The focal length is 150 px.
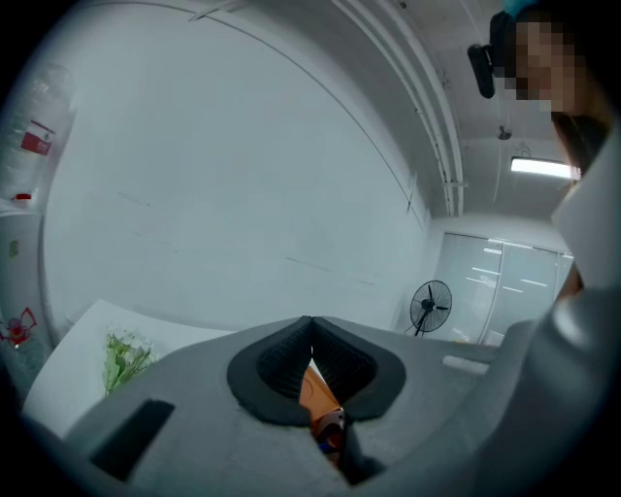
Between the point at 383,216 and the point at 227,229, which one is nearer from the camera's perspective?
the point at 227,229

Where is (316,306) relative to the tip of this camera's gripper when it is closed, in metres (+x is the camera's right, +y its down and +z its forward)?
(0.028, 0.334, 0.809)

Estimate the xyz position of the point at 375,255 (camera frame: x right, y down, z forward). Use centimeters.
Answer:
(58.5, 7.8, 126.0)

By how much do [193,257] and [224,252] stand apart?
129 mm

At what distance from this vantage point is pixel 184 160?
0.410 metres

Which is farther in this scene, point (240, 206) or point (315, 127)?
point (315, 127)

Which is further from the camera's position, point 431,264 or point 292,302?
point 431,264

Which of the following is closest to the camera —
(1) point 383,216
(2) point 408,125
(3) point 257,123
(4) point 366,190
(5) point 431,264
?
(3) point 257,123

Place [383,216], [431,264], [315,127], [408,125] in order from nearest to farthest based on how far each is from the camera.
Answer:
[315,127], [383,216], [408,125], [431,264]

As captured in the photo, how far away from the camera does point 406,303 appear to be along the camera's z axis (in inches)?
84.99

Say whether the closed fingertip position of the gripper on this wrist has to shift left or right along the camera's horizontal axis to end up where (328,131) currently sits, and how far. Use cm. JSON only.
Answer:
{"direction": "right", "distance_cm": 9.8}

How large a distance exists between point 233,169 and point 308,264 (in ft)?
1.983

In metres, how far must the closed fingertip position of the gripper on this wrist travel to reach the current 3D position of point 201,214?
0.611

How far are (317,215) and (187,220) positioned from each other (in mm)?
630

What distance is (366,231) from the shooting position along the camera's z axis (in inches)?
43.78

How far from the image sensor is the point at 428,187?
212.4cm

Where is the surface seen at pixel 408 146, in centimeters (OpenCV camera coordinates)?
(130.5, -135.2, 151.2)

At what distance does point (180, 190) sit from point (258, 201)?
323 millimetres

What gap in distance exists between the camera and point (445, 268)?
2011 mm

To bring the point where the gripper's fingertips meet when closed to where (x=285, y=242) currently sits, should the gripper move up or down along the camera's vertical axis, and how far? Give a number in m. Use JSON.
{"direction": "up", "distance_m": 0.078}

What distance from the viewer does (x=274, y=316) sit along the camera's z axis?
2.443ft

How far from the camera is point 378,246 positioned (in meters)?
1.265

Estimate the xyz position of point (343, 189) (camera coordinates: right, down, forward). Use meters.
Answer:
(0.214, -0.376, 0.909)

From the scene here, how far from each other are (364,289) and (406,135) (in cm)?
203.1

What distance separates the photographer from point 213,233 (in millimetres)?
533

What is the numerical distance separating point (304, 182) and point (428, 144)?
2.258m

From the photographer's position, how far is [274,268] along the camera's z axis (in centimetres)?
71.4
